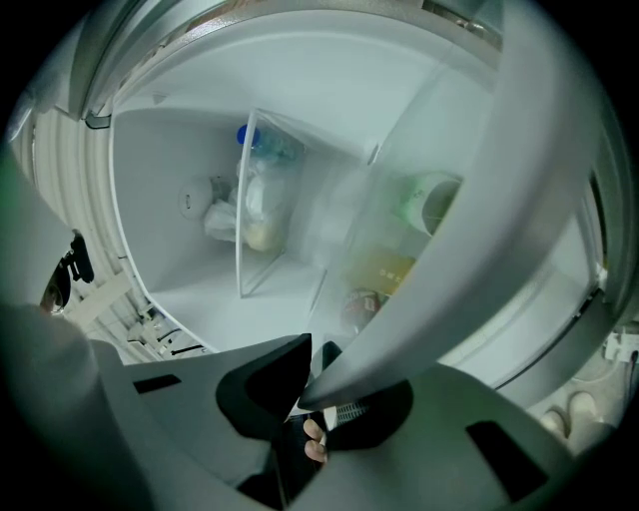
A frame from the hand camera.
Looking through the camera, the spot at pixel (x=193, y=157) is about 26.5cm away.
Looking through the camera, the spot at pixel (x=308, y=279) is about 52.1cm away.
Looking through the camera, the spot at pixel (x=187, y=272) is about 36.9cm away.
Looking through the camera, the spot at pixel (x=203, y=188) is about 33.2cm away.
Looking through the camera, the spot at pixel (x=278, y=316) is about 36.7cm away.
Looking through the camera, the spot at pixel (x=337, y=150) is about 35.0cm away.
